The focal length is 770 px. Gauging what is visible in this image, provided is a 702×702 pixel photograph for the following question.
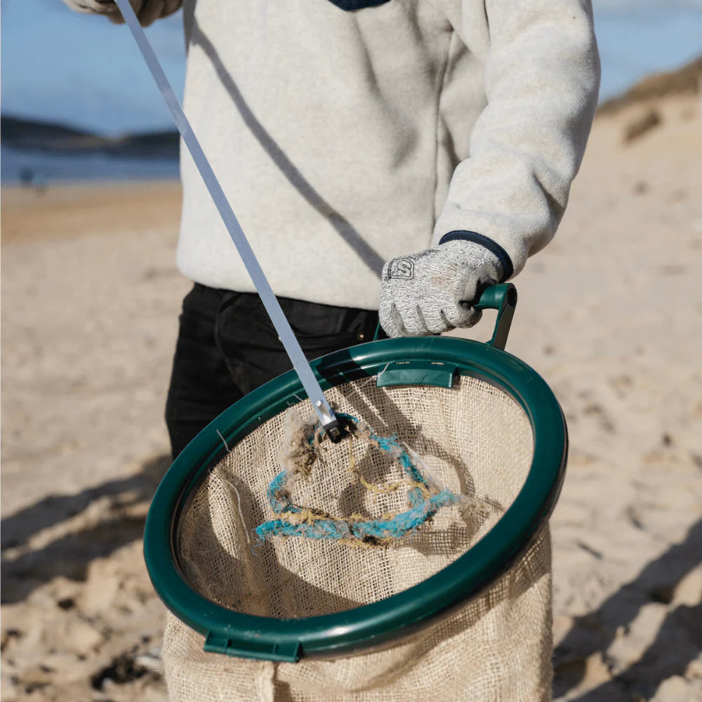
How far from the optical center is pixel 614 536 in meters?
2.20

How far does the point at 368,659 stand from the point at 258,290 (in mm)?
428

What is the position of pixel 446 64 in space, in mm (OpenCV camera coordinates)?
(144, -433, 1174)

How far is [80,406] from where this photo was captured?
345 centimetres

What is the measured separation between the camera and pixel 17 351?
4.24 meters

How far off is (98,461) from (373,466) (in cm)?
204

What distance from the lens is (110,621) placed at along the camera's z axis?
6.48 feet

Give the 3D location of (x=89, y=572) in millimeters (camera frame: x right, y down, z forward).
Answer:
(-735, 622, 2178)

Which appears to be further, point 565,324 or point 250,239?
point 565,324

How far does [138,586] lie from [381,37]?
159 cm

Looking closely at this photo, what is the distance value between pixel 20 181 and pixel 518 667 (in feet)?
57.4

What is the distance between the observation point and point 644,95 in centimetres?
1905

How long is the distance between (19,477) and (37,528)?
0.41 metres

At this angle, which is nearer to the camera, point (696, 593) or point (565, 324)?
point (696, 593)

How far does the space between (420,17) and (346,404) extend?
58cm

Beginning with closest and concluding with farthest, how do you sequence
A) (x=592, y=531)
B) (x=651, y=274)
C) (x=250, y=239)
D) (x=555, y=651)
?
(x=250, y=239) < (x=555, y=651) < (x=592, y=531) < (x=651, y=274)

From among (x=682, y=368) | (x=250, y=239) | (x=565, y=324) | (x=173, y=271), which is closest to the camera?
(x=250, y=239)

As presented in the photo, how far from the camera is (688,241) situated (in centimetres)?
549

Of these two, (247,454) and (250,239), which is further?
(250,239)

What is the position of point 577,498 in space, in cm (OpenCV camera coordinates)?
(70, 46, 240)

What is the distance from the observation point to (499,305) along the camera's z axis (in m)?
0.90

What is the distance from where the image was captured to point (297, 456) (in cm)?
98

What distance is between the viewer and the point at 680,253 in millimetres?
5199
